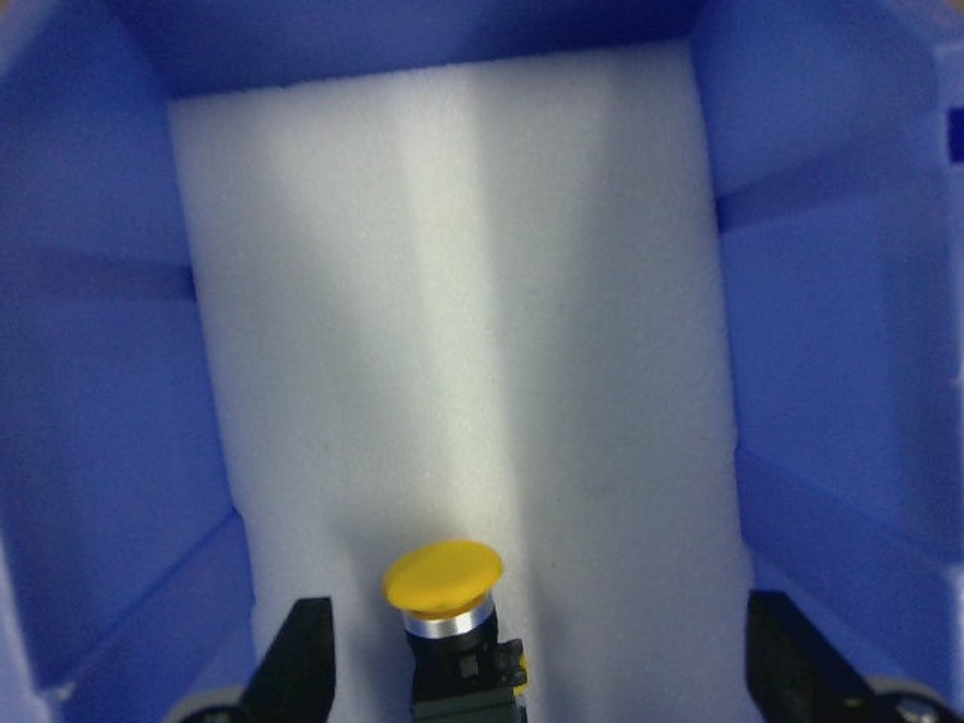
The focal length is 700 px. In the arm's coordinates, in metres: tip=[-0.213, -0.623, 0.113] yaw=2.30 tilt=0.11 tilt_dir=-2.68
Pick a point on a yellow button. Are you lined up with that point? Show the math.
Yellow button: at (442, 580)
Spot straight below the gripper: (514, 530)
Error right in the image ≈ -0.024 m
Error up in the image ≈ -0.009 m
Image right, in the arm's axes = (cos(yaw), sin(yaw)) = (cos(2.30), sin(2.30)) = (-0.666, 0.746)
Image up, in the arm's axes = (-sin(yaw), cos(yaw)) = (-0.746, -0.666)
Move = error right * image right + error up * image up = -0.024 * (-0.666, 0.746) + (-0.009) * (-0.746, -0.666) = (0.023, -0.012) m
Target = tip + move = (-0.213, -0.623) + (0.023, -0.012) = (-0.190, -0.635) m
Distance to move = sqrt(0.023^2 + (-0.012)^2) = 0.026 m
Lined up (within 0.02 m)? 0.026 >= 0.02, so no
